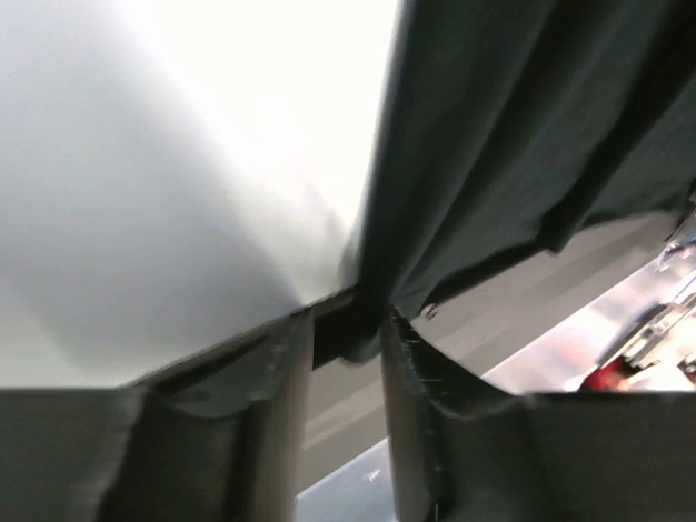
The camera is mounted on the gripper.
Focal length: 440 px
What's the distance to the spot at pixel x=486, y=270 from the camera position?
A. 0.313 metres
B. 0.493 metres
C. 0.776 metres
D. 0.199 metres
D.
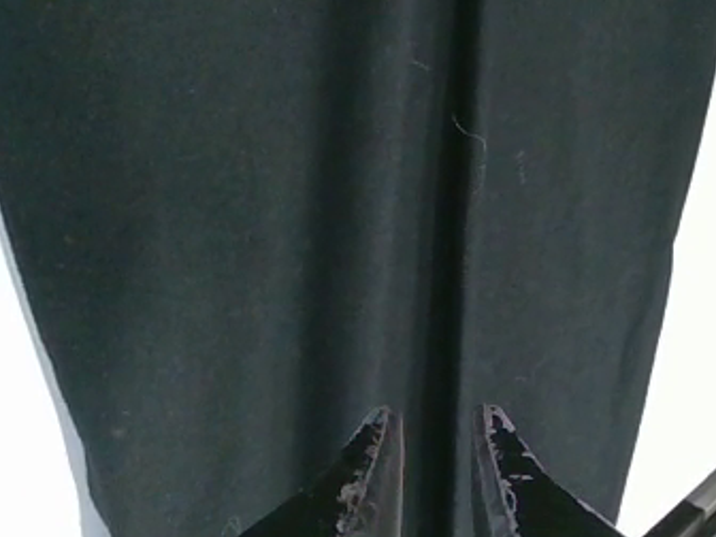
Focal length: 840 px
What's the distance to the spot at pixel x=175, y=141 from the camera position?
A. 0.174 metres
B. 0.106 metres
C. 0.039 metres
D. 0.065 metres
A.
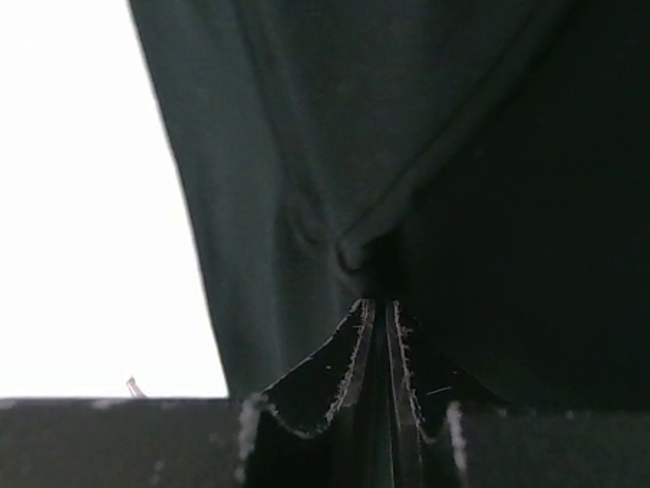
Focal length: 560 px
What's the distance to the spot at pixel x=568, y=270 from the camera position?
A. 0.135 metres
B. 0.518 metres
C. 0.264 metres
A.
